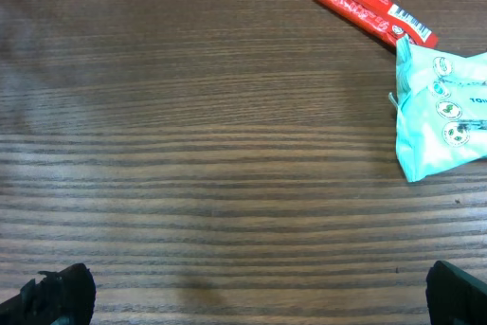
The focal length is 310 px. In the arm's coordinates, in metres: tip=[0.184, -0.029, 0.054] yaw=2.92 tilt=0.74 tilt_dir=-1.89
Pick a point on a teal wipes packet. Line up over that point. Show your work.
Teal wipes packet: pixel (482, 105)
Going straight down, the gripper lands at: (254, 271)
Gap right in the picture ≈ 0.126 m
Gap up in the picture ≈ 0.091 m
Picture right, in the arm's axes = (cos(yaw), sin(yaw)) = (cos(2.92), sin(2.92)) = (-0.976, 0.220)
Picture up, in the arm's axes = (-sin(yaw), cos(yaw)) = (-0.220, -0.976)
Move = gap right × picture right + gap up × picture up = 0.126 × (-0.976, 0.220) + 0.091 × (-0.220, -0.976) = (-0.143, -0.061) m
Target = tip + move = (0.184, -0.029) + (-0.143, -0.061) = (0.041, -0.090) m
Length of the move = √((-0.143)² + (-0.061)²) = 0.155 m
Already lined up (within 0.02 m)? 0.155 ≥ 0.02, so no
